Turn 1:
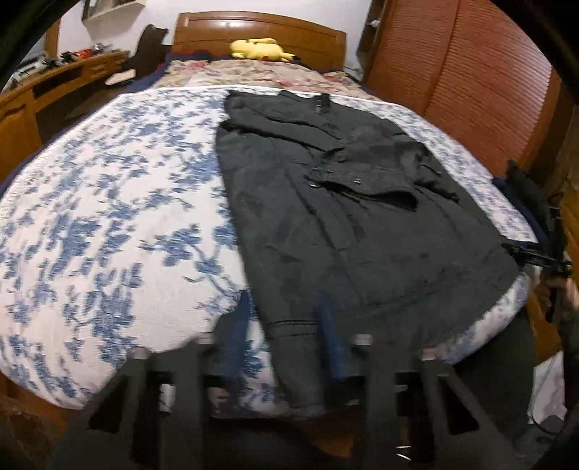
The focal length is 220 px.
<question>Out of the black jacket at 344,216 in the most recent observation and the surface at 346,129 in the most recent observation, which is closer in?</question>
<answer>black jacket at 344,216 in the most recent observation</answer>
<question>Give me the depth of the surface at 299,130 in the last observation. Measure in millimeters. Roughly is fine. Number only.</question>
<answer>345</answer>
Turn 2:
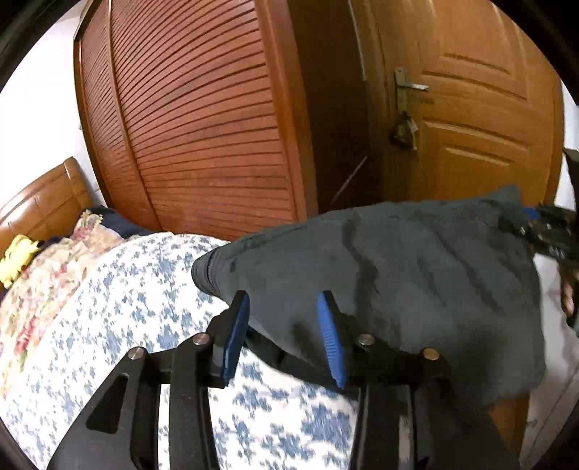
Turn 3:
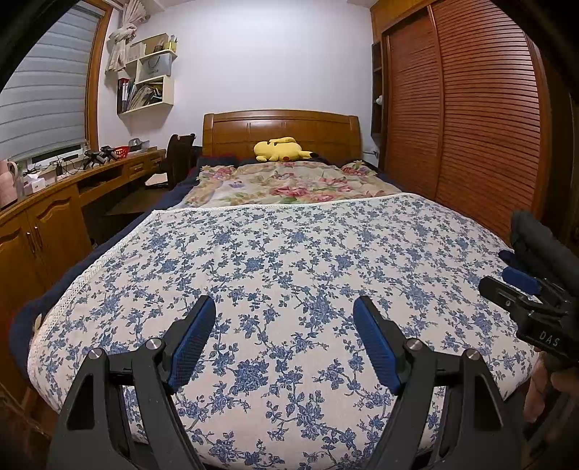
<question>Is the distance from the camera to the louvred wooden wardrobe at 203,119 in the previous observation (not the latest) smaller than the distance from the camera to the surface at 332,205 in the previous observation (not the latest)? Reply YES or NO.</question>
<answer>YES</answer>
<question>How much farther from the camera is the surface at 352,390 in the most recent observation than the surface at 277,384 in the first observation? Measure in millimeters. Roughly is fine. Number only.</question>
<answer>132</answer>
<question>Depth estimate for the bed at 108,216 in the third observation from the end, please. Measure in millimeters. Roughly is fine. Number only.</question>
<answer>159</answer>
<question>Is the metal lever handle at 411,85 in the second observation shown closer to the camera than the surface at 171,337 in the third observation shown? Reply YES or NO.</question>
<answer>NO</answer>
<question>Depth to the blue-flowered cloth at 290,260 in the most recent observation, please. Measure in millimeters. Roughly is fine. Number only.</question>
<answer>538</answer>
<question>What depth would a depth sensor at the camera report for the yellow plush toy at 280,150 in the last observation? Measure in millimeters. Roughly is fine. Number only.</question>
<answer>1649</answer>
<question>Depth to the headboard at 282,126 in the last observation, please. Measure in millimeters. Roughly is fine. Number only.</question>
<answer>1759</answer>
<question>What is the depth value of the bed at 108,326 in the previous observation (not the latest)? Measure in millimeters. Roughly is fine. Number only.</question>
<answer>375</answer>
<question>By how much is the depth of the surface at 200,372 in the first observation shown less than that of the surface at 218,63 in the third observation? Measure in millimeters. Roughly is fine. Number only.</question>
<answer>1424</answer>
